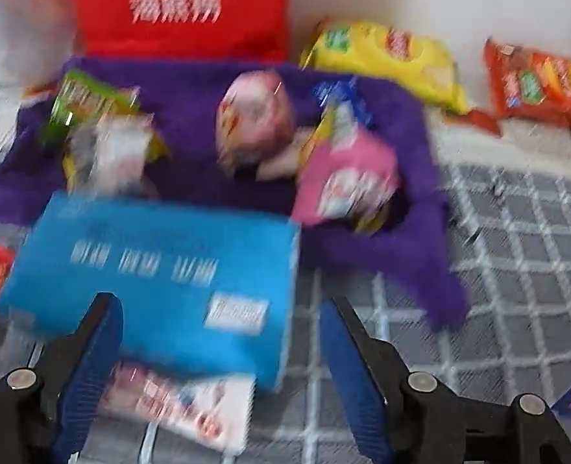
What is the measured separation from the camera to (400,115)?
34.5 cm

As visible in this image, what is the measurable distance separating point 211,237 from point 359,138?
0.117m

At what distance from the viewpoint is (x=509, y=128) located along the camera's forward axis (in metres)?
0.410

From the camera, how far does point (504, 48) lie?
1.402 feet

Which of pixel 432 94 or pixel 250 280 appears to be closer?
pixel 250 280

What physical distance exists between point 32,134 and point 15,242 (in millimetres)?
101

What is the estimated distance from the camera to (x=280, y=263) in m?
0.202

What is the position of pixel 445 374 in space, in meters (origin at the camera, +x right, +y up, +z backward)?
(0.102, -0.089, -0.225)

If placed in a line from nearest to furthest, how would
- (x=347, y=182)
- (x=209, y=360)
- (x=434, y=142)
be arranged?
1. (x=209, y=360)
2. (x=347, y=182)
3. (x=434, y=142)

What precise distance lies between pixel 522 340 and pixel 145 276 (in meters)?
0.247

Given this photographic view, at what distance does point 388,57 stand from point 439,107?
7.8cm

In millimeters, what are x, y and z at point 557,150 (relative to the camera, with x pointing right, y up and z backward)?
(333, 88, -395)

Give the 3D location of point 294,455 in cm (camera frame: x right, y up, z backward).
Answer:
(0.9, -12.1, -19.3)

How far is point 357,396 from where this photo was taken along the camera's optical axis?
8.5 cm

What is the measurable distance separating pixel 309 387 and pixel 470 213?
191mm

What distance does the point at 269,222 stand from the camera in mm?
217

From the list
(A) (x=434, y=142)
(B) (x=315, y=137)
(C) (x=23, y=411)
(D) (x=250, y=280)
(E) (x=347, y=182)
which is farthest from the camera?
(A) (x=434, y=142)

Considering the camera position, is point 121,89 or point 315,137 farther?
point 121,89

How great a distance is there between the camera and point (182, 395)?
0.181 metres

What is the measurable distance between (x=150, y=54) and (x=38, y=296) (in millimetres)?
309

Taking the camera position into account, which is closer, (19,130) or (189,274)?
(189,274)

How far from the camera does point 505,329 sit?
242mm

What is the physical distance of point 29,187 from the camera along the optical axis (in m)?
0.265
